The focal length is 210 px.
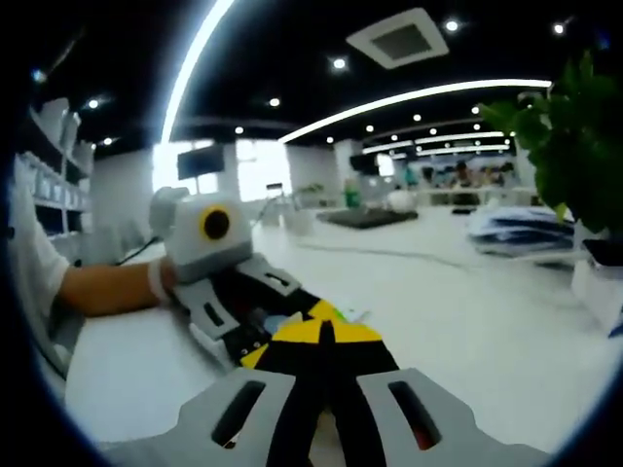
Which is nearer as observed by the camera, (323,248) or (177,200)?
(177,200)

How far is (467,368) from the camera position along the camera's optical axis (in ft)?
0.278

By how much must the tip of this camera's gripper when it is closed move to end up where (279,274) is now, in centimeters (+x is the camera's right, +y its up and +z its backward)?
(-4.8, 1.5, -4.0)

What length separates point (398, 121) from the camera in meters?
4.916

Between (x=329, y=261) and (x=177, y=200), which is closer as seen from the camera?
(x=177, y=200)

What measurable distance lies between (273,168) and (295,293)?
528.8 centimetres

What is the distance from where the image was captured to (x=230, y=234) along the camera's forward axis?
0.152 m

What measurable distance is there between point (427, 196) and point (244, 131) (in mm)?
4350

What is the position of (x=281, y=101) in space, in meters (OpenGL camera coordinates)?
(-0.830, 2.511, -3.551)

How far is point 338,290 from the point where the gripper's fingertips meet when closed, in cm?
11.1

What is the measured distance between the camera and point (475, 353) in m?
0.093

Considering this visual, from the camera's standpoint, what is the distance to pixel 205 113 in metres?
3.185

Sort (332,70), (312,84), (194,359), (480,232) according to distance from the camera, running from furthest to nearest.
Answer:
1. (312,84)
2. (332,70)
3. (480,232)
4. (194,359)

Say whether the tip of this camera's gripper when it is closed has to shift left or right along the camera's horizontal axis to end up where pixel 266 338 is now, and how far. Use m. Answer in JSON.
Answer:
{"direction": "left", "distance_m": 0.046}

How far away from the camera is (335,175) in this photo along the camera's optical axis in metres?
6.182

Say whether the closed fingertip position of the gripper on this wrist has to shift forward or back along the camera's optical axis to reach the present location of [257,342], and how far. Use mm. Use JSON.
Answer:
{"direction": "back", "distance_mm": 21}

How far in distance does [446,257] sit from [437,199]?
2.853m

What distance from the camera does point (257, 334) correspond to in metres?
0.111

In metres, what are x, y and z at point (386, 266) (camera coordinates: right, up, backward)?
(0.093, -0.057, -0.289)

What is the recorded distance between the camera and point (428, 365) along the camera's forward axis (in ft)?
0.329

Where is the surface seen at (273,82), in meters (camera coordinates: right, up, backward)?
(-0.847, 2.444, -2.802)

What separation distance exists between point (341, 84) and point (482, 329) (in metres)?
3.985

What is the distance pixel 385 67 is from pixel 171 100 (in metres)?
3.074

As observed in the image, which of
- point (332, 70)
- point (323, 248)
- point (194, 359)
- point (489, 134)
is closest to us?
point (194, 359)

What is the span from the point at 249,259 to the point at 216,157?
2.210 metres

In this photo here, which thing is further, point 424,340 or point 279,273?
point 279,273

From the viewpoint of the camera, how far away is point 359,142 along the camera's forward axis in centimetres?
551.1
